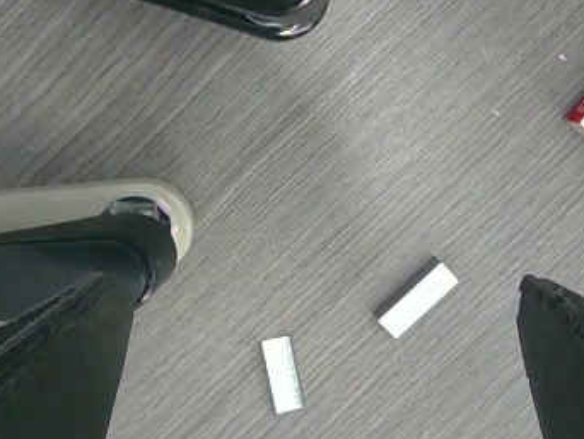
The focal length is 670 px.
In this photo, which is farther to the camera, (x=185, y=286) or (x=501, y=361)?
(x=501, y=361)

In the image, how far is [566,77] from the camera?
264 millimetres

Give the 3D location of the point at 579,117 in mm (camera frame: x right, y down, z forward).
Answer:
(115, -41, 259)

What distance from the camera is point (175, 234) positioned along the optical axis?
25.5 cm

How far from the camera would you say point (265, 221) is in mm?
267

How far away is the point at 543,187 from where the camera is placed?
275 millimetres

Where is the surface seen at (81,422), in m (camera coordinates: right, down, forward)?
(-0.038, 0.036, 0.123)

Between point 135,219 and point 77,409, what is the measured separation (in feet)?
0.334

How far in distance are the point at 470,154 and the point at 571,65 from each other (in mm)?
54

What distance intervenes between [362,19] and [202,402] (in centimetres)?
16.8

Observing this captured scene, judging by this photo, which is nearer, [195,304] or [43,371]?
[43,371]

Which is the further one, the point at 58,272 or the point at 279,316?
the point at 279,316

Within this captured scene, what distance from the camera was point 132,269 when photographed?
0.665 ft

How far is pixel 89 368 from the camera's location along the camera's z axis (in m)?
0.126

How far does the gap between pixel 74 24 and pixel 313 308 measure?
5.56 inches

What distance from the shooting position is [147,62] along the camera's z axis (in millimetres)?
247

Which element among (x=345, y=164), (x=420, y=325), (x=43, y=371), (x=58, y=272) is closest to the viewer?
(x=43, y=371)

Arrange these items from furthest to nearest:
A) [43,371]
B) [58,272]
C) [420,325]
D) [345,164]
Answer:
[420,325] > [345,164] > [58,272] > [43,371]

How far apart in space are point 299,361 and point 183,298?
0.183 ft

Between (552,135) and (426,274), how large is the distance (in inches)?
3.05

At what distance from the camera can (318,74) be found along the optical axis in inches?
10.00

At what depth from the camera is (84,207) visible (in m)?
0.252

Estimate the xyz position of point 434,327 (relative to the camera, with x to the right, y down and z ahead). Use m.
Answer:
(0.061, 0.046, 0.286)
